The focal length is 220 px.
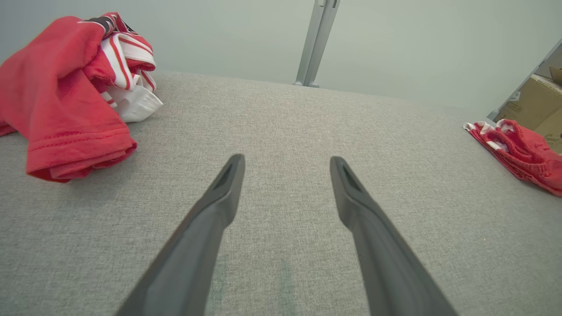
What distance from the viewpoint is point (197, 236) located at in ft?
0.219

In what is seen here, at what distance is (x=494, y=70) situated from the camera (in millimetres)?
736

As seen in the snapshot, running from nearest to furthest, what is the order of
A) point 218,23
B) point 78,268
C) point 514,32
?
1. point 78,268
2. point 218,23
3. point 514,32

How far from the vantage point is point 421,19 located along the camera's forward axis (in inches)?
23.65

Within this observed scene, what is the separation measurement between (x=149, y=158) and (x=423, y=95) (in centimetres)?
92.8

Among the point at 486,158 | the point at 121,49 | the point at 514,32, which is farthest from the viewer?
the point at 514,32

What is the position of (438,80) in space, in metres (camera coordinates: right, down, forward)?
(0.571, -0.261, 0.757)

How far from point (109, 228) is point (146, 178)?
4.5cm

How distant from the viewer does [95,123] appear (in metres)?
0.138

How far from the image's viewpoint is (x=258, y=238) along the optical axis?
163 mm

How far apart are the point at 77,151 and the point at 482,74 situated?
110.3 centimetres

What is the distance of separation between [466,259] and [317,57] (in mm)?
575

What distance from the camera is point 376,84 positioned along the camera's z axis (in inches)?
29.40

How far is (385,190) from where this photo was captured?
0.740 ft

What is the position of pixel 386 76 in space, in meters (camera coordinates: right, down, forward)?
(0.363, -0.261, 0.729)

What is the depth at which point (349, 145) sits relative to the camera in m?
0.265

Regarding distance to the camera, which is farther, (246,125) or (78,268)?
(246,125)

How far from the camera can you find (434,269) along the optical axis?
0.175m

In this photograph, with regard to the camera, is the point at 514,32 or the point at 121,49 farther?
the point at 514,32

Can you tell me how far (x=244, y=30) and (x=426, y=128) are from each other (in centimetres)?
43.8

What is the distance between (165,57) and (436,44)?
79.1 centimetres

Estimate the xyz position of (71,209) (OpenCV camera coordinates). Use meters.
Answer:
(-0.151, 0.042, 0.148)
